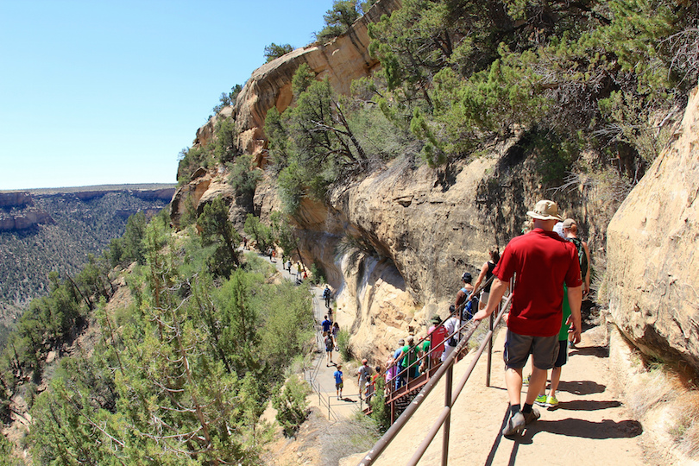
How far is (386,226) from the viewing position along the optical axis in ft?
45.8

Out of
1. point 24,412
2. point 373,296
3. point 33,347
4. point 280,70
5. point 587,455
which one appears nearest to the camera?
point 587,455

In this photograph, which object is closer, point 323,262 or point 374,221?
point 374,221

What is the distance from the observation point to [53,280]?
58531 mm

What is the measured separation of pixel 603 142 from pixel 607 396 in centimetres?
543

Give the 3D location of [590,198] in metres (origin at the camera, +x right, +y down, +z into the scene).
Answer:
(4.42, -0.64, 7.41)

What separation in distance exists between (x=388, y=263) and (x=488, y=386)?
466 inches

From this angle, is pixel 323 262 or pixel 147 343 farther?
pixel 323 262

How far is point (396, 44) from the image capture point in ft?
48.6

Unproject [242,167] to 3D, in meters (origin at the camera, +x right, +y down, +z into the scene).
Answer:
(-9.92, -6.02, 37.31)

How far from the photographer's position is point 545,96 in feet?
27.4

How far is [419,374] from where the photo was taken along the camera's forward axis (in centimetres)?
785

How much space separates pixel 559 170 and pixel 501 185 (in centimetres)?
160

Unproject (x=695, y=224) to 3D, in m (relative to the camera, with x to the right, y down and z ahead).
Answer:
(2.56, -0.06, 2.99)

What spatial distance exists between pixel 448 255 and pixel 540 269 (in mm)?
7997

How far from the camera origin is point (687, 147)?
11.4 feet

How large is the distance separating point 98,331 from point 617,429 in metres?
57.3

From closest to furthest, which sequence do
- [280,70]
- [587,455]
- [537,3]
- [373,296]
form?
[587,455] → [537,3] → [373,296] → [280,70]

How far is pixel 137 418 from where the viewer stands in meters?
13.2

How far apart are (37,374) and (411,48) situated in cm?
5704

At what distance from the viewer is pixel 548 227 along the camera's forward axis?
3262 mm

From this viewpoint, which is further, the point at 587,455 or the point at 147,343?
the point at 147,343

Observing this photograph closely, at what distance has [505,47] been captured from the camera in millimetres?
9969
